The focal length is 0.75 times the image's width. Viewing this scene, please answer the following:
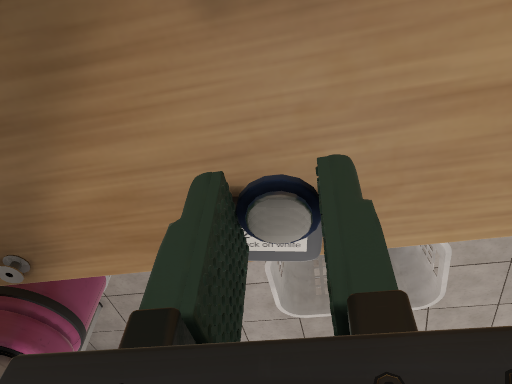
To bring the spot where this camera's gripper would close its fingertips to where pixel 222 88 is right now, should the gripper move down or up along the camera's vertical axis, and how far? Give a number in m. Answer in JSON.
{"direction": "up", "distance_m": 0.060}

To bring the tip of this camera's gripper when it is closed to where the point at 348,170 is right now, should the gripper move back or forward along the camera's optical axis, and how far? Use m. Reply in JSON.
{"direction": "back", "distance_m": 0.023}

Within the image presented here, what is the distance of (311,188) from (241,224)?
27mm

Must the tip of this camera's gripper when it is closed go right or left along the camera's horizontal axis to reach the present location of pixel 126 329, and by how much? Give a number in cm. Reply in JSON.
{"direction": "left", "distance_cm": 3.5}

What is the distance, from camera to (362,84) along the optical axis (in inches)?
7.78

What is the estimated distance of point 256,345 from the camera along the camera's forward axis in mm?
66

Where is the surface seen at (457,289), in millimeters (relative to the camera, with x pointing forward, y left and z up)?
(1716, -890, -431)

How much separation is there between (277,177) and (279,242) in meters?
0.024

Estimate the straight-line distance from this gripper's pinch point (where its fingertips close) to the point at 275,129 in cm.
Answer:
9.5

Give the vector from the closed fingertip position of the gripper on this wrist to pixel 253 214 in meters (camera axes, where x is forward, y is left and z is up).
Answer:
(-0.007, 0.009, -0.002)

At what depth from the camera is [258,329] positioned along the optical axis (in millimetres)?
2017

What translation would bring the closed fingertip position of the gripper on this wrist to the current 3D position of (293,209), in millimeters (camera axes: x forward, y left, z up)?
(-9, -4, 0)

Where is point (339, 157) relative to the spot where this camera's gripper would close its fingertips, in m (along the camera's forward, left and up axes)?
(-0.018, -0.016, 0.015)

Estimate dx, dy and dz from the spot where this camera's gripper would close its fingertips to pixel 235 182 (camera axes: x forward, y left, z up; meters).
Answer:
(0.112, 0.021, 0.011)

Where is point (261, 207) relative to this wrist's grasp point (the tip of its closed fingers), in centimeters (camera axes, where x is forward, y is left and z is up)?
(-0.9, 0.6, 0.1)

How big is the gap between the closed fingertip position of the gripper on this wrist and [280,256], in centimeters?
13.4

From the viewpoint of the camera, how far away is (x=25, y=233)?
28.5 centimetres

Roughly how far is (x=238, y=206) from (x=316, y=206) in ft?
0.083

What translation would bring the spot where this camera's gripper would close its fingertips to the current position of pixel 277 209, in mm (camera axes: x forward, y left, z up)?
(-9, 1, 0)

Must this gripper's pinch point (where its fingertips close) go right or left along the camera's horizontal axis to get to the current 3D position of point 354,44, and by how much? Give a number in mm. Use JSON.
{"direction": "right", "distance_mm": 39}
